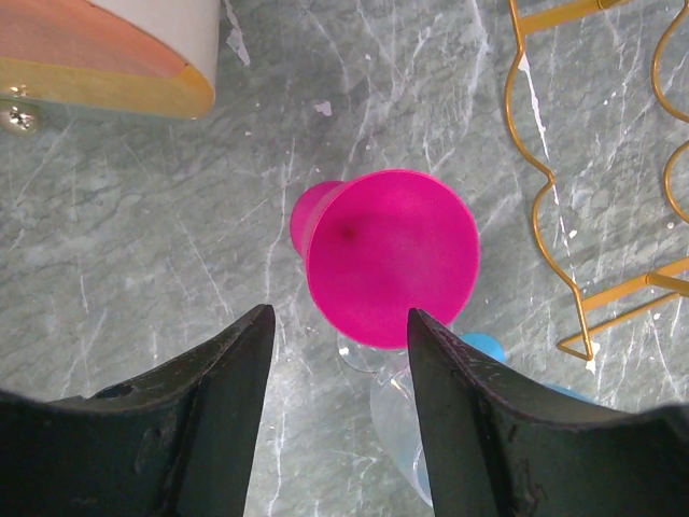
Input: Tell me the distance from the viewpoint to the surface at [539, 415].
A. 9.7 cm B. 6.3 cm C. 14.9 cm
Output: B
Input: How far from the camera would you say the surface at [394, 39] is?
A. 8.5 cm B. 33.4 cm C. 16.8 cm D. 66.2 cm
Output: B
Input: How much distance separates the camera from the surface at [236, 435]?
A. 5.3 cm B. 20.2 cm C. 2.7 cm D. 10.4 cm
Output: D
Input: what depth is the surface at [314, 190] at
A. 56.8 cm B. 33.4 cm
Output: B
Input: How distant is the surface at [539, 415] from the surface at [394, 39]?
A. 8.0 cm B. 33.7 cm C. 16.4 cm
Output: B
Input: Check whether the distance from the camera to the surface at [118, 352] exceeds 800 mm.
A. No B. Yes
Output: A
